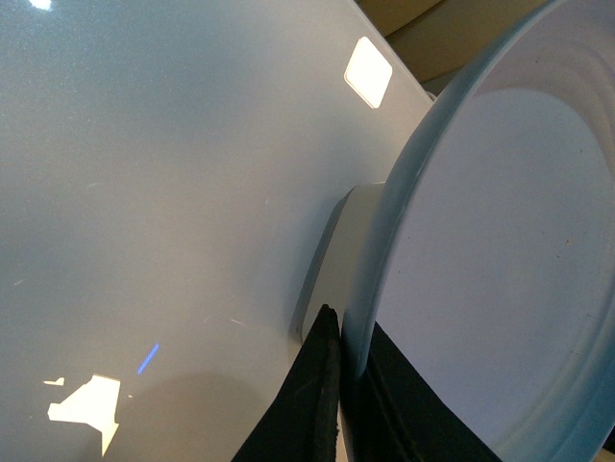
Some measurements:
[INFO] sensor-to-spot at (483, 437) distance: 6.5 inches
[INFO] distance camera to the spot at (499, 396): 6.7 inches
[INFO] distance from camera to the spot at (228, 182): 17.2 inches
